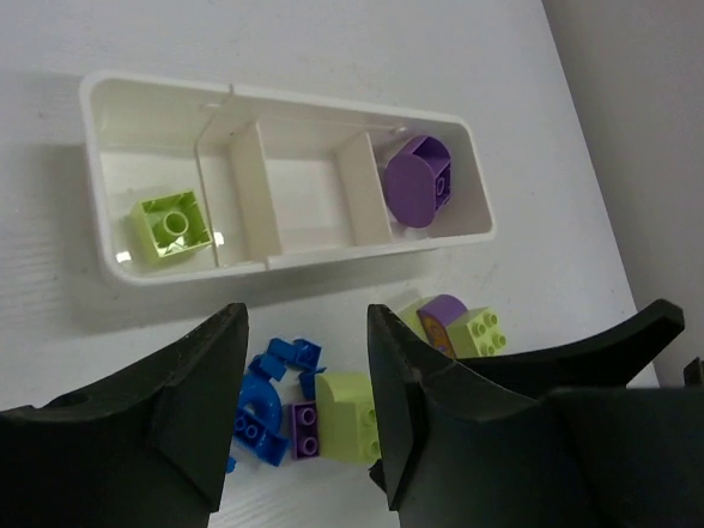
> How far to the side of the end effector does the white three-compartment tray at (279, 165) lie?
2.9 cm to the left or so.
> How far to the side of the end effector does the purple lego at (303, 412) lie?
1.0 cm to the left or so.
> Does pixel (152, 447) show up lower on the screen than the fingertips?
Yes.
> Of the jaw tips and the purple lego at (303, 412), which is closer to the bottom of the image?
The purple lego at (303, 412) is closer to the bottom edge than the jaw tips.
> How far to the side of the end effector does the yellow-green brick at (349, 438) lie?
1.5 cm to the right or so.
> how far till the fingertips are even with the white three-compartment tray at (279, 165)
That'd be 16.9 cm.
